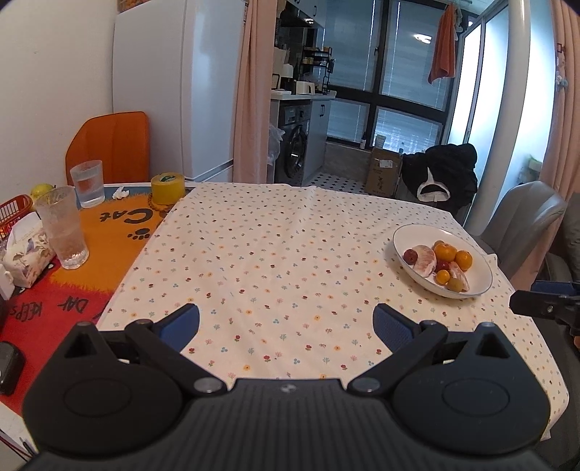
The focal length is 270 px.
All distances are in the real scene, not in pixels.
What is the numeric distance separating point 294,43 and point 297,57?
17.5 cm

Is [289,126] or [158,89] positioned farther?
[289,126]

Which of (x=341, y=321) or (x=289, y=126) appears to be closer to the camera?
(x=341, y=321)

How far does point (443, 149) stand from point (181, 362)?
152.9 cm

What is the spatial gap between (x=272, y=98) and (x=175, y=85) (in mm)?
809

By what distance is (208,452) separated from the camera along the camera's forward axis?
0.037 metres

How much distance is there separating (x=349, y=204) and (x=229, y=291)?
15.95 inches

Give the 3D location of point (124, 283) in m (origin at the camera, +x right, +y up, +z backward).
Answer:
(-0.238, -0.060, -0.337)

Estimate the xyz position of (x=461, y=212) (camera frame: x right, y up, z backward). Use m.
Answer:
(0.974, 0.170, -1.279)

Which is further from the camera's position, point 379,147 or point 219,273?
point 379,147

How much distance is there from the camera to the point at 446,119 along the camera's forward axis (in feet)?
7.330

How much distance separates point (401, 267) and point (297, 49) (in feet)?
9.414

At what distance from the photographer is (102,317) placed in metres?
0.281

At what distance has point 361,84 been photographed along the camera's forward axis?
2478 mm

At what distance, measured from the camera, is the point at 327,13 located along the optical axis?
2.188 metres

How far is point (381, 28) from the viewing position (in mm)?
2043

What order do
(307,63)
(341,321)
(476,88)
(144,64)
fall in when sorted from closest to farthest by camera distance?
(341,321)
(144,64)
(476,88)
(307,63)

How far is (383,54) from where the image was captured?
2.188 m

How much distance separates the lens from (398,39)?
203.6cm

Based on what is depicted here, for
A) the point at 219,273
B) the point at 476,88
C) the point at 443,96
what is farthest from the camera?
the point at 443,96

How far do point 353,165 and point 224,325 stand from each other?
2811 millimetres

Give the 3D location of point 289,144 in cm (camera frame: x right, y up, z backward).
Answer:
(0.9, 71.1, -186.9)

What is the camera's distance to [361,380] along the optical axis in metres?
0.061
